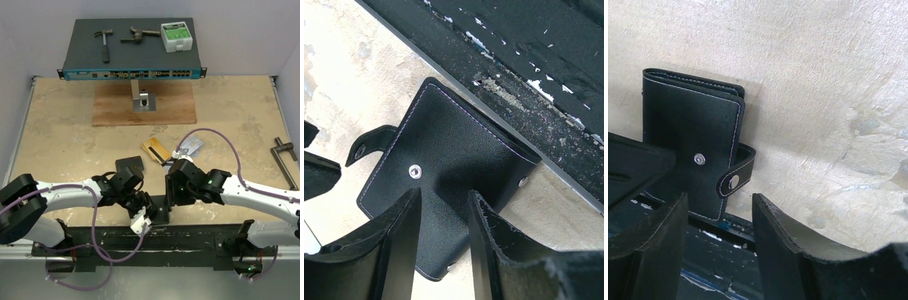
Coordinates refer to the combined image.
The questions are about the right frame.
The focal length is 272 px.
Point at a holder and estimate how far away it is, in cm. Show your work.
Position in the image: (692, 133)
Edges: (698, 77), (700, 215)
Size in the image = sqrt((700 - 698)^2 + (215 - 77)^2) = 138 px
Physical size ≈ 10.5 cm
Depth = focal length * physical size / size in the image = 272 * 10.5 / 138 = 20.7 cm
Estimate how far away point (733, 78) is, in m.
0.180
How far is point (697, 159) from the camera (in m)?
0.196
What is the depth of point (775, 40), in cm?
16.2
